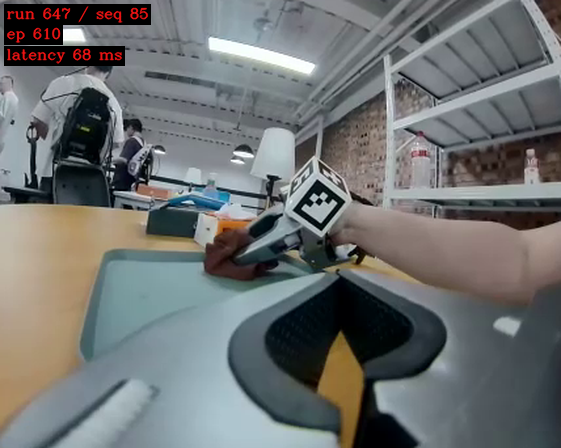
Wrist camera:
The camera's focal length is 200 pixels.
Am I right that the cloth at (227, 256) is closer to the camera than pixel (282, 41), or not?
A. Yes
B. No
A.
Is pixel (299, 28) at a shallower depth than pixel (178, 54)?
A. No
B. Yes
B.
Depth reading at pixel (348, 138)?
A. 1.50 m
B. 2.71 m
B.
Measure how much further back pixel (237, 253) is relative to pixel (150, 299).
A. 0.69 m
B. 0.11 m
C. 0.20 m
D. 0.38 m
B.
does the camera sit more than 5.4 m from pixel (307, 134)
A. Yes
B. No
B.
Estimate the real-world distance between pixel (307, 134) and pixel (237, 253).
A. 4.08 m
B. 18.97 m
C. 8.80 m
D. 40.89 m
A.
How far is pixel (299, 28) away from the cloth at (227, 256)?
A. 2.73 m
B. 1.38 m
A.
